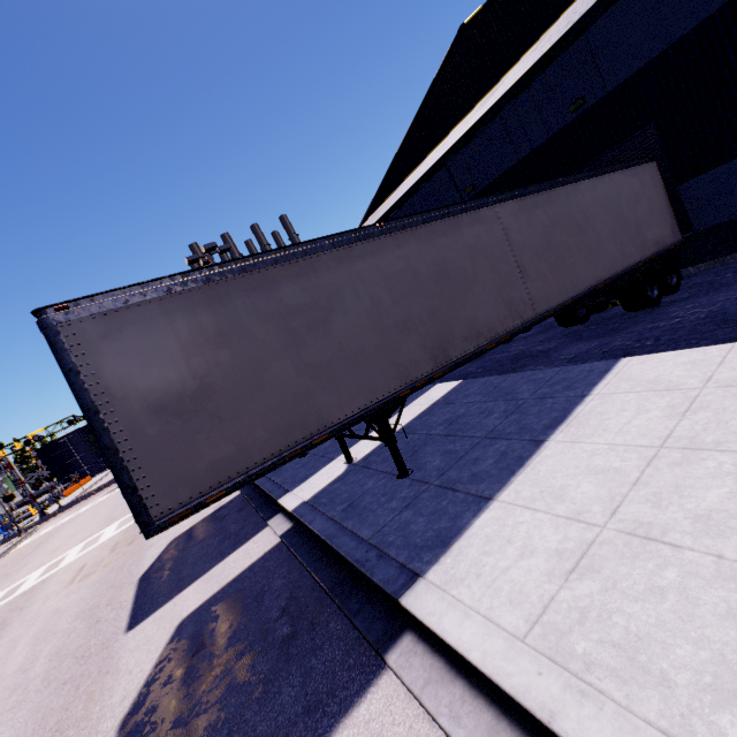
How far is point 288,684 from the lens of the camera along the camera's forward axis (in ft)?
12.1

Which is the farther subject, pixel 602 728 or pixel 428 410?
pixel 428 410

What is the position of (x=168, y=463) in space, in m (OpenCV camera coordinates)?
(-2.40, 1.14, 4.43)

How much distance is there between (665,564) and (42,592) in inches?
655

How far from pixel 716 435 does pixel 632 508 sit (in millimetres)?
1225

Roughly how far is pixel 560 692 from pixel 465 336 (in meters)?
5.29

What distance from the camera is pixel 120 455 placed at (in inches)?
166

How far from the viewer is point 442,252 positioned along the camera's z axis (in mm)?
6824

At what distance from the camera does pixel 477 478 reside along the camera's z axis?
496 cm

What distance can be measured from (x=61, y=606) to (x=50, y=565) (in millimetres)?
7916

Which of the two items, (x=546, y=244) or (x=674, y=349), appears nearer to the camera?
(x=674, y=349)

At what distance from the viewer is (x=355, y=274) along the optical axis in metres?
5.92

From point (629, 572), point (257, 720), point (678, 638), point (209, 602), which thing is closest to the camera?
point (678, 638)

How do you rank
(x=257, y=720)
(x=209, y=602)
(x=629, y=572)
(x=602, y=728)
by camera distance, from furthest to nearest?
(x=209, y=602) > (x=257, y=720) > (x=629, y=572) > (x=602, y=728)

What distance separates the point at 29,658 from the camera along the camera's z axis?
7.46 metres

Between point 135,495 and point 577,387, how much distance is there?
6444mm

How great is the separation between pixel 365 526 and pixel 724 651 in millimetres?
3812

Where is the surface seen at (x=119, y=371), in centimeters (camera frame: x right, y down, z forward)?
(-292, 3, 432)

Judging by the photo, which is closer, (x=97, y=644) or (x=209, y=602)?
(x=209, y=602)

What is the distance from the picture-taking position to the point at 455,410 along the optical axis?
7820mm

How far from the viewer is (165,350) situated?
180 inches

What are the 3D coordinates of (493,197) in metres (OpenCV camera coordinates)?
(2.61, -3.57, 7.70)

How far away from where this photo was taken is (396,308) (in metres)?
6.21
